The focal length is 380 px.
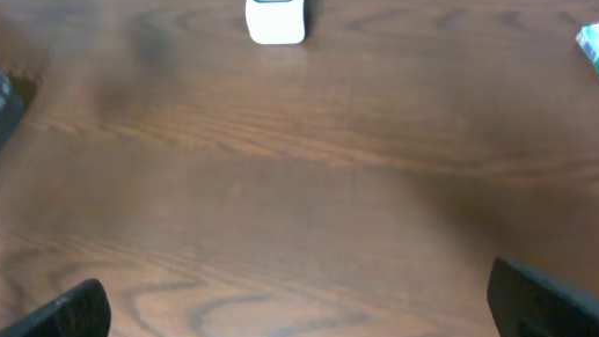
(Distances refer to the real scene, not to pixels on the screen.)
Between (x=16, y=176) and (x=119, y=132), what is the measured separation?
17.6 centimetres

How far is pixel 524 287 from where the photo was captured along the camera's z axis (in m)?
0.086

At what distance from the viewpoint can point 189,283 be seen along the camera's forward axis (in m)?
0.458

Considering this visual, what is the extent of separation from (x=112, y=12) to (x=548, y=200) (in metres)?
0.779

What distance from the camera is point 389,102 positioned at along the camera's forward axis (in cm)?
53.0

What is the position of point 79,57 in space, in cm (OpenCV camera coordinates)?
(-40.2, -20.3, 66.4)

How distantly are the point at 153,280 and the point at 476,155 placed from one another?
17.10 inches

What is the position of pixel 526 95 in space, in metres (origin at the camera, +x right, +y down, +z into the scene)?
(0.301, -0.097, 0.505)

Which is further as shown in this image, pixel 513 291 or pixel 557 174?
pixel 557 174

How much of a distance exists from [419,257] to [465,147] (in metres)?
0.156

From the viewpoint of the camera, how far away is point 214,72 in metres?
0.602

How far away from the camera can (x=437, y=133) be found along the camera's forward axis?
19.64 inches

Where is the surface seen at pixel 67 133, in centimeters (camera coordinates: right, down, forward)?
(-37.5, -5.6, 59.0)

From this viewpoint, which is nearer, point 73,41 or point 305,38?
point 305,38

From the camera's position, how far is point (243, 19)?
64.4cm

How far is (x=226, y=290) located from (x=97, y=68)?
18.24 inches

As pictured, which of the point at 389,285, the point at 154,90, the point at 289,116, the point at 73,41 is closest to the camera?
the point at 389,285

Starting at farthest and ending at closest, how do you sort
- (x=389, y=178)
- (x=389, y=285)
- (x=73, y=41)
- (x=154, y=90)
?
(x=73, y=41) → (x=154, y=90) → (x=389, y=178) → (x=389, y=285)

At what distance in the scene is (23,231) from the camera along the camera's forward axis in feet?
1.714

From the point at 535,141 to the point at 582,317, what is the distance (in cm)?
47.6

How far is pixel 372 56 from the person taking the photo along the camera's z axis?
1.870 feet

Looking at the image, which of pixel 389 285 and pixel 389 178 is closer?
pixel 389 285

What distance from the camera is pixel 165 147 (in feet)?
1.809
